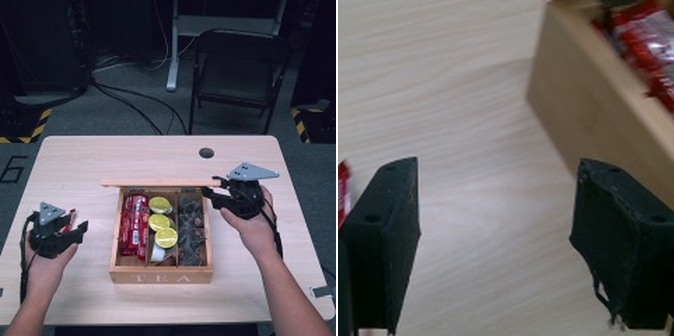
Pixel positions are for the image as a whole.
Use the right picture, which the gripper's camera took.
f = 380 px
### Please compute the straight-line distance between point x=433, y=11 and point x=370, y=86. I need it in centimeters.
10.3 centimeters.

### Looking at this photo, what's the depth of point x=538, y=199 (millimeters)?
223 millimeters.

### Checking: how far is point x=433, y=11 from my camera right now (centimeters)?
32.1 centimeters.

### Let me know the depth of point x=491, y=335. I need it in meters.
0.177 meters.

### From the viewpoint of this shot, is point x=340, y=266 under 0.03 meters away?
No.

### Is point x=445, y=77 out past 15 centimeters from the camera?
Yes.

